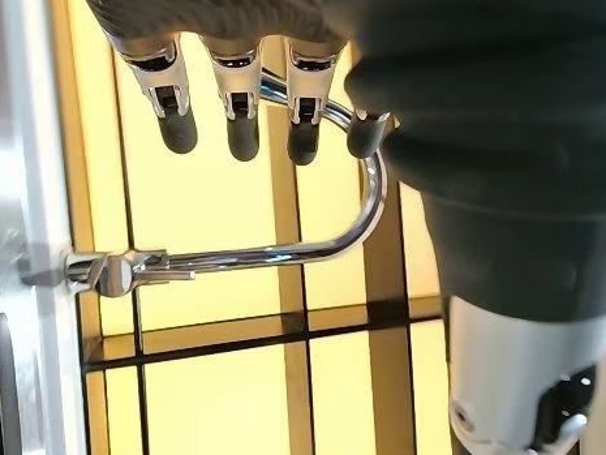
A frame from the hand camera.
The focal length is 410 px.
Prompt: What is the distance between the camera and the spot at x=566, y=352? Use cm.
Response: 6.4 centimeters

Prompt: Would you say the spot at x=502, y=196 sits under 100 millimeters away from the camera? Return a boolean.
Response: true

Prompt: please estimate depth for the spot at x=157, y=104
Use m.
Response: 0.146 meters

